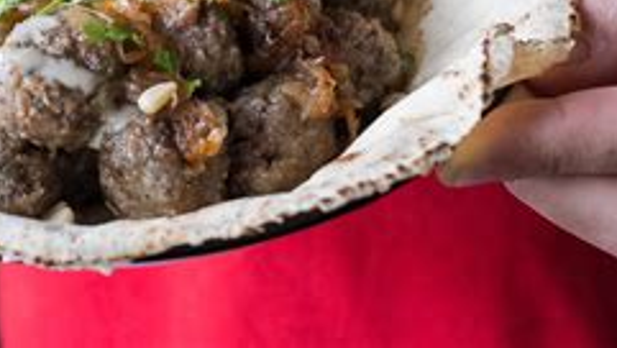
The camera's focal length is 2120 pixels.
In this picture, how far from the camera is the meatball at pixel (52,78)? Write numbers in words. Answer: Fifty-four centimetres
